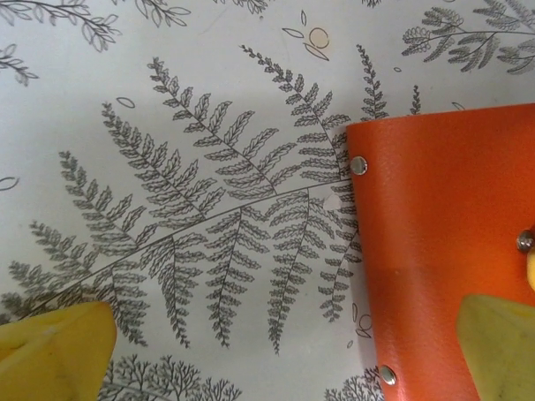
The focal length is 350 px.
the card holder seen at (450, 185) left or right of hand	right
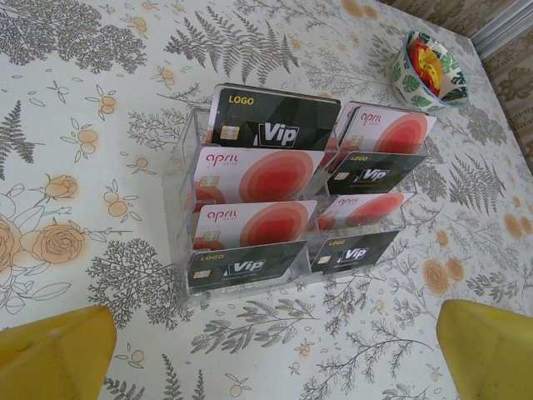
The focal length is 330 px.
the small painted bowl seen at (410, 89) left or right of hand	right
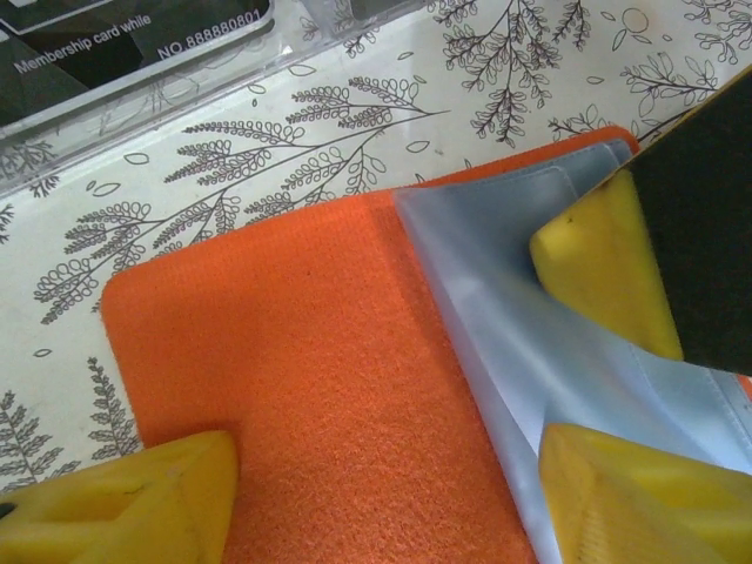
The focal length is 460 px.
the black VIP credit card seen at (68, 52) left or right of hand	left
